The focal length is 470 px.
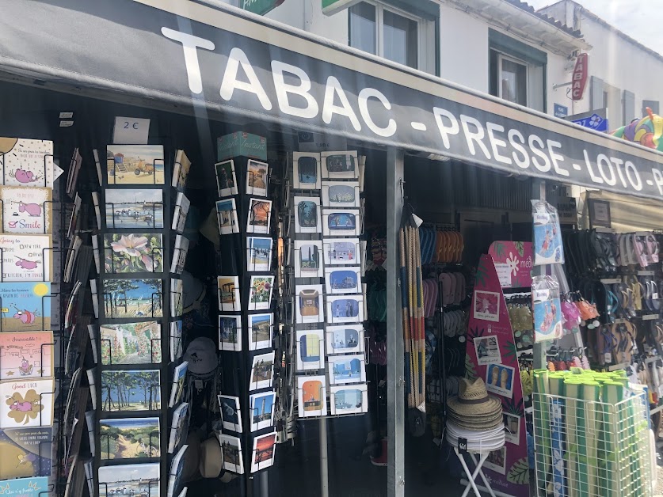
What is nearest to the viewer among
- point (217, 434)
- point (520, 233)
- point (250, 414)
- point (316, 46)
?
point (316, 46)

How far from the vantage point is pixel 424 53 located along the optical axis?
18.5 ft

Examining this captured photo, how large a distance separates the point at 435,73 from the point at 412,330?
3.94 metres

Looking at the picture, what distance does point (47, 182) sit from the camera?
1997mm

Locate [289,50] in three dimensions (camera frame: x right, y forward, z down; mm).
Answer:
(-178, 2008, -843)

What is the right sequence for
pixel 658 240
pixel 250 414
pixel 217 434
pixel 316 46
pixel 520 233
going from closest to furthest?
pixel 316 46 → pixel 250 414 → pixel 217 434 → pixel 520 233 → pixel 658 240

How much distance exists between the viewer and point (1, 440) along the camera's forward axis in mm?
1862

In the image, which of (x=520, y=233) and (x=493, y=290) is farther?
(x=520, y=233)

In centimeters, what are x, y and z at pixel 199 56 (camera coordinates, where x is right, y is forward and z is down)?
(-48, 171, -70)

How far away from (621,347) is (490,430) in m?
2.53

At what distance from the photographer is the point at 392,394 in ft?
8.37

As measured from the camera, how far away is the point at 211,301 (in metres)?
3.35

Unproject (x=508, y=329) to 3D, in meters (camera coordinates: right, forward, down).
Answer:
(1.37, 3.65, 0.63)

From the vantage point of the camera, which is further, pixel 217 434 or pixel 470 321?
pixel 470 321

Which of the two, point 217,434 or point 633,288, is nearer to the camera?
point 217,434

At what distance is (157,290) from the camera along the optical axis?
93.0 inches

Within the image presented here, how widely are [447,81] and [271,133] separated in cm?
108

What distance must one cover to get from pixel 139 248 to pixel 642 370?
5487 mm

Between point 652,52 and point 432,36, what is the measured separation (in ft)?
22.3

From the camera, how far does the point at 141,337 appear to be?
233 centimetres

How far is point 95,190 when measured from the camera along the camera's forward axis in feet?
8.25

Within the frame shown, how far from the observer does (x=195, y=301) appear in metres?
3.23

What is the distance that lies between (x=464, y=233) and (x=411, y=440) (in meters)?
2.22
